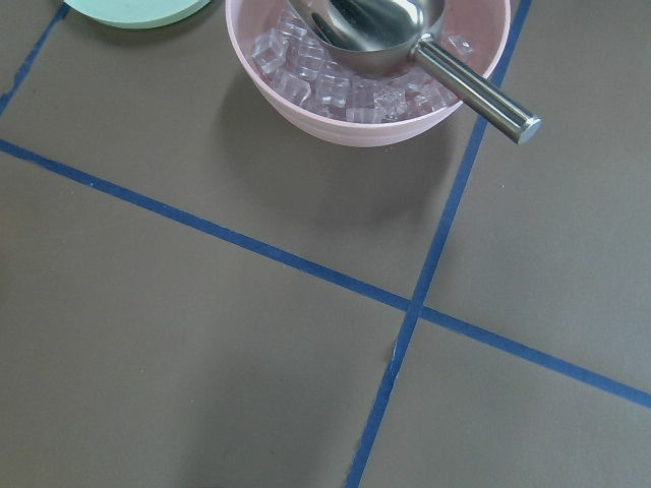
Input: The point at (572, 101) or the point at (173, 376): which one is nearer the camera?
Output: The closer one is the point at (173, 376).
Input: If you stretched a string from the point at (24, 295) straight to the point at (572, 101), how long would it be?
Output: Approximately 0.487 meters.
Input: What depth does the camera see the point at (409, 93) at?
Output: I'd estimate 0.351 meters.
Input: In three-dimensional space, how far apart are the point at (117, 326) and the point at (416, 47)?
Output: 0.302 meters or so.
